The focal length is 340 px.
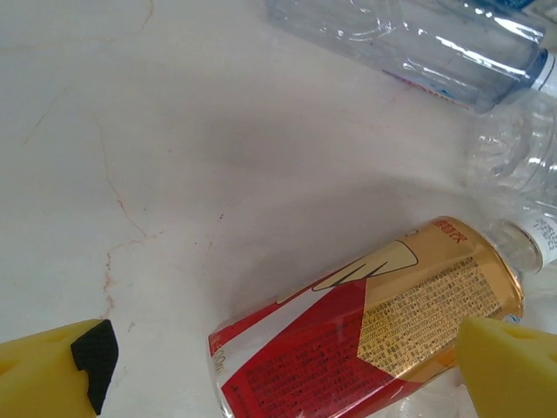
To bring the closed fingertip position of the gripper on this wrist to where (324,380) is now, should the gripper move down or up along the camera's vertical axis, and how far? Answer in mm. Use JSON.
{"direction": "down", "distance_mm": 35}

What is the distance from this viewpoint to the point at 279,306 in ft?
0.511

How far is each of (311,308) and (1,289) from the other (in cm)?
19.2

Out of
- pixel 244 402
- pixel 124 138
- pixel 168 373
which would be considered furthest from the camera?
pixel 124 138

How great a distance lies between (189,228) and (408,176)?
14.3cm

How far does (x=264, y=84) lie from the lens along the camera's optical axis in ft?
0.751

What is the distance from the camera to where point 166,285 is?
0.208 m

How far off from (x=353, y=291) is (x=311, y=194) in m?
0.081

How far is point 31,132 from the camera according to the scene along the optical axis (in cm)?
22.3

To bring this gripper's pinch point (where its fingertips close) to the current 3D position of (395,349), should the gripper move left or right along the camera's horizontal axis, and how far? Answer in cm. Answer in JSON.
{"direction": "right", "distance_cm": 4.7}

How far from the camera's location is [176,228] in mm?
213

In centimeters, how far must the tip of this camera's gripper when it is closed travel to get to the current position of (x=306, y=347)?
5.5

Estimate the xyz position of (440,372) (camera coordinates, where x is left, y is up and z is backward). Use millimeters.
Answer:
(-71, -72, -149)

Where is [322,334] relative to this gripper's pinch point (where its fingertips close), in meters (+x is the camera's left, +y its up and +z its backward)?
(-0.017, -0.018, -0.050)

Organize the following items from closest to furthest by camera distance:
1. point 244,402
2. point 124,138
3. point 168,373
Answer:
point 244,402, point 168,373, point 124,138

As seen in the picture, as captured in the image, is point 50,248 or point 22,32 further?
point 22,32

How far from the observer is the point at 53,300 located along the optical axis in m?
0.206

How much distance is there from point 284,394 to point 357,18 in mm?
236

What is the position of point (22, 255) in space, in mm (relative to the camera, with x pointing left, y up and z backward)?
(159, -29, -210)

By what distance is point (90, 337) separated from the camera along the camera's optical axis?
8.3cm

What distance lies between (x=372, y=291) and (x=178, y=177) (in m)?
0.138

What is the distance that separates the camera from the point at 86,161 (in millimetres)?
220

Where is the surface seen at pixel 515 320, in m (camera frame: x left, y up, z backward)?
(-0.105, -0.050, -0.150)

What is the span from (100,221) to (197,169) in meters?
0.069

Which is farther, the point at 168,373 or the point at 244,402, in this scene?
the point at 168,373

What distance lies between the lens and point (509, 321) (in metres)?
0.148

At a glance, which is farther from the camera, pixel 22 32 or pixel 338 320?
pixel 22 32
